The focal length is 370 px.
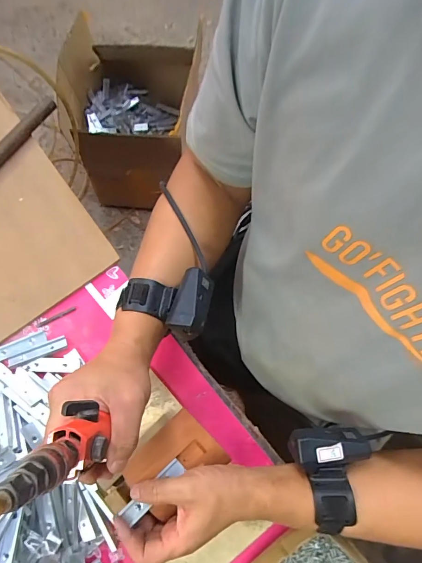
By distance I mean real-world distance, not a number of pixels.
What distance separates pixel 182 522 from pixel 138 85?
3.889 ft

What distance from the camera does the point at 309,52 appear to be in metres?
0.251

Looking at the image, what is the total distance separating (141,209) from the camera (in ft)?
3.929

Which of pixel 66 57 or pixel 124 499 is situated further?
pixel 66 57

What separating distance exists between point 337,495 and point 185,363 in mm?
222

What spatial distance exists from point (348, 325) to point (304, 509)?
17.6 cm

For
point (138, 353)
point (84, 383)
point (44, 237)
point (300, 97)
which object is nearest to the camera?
point (300, 97)

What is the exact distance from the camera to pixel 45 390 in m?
0.429

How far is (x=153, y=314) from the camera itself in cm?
36.8

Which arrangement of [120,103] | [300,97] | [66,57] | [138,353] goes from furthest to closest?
1. [120,103]
2. [66,57]
3. [138,353]
4. [300,97]

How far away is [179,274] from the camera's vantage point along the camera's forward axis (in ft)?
1.278

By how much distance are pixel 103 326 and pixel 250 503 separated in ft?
0.913

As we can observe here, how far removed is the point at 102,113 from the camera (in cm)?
108.6

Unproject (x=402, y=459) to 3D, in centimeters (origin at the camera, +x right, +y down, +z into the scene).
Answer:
(18.4, 17.6, 36.0)

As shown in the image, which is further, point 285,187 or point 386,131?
point 285,187

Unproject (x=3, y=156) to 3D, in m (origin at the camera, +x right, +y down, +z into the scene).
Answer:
(-0.276, -0.161, 0.490)

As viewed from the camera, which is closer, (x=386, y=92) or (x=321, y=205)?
(x=386, y=92)

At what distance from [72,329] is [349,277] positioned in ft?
1.113

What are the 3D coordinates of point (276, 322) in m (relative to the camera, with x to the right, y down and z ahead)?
(0.071, 0.050, 0.424)

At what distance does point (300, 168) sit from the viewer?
295 millimetres

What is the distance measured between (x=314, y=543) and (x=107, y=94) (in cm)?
117.2

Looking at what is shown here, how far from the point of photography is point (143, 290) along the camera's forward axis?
0.368 m

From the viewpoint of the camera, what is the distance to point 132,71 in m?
1.116
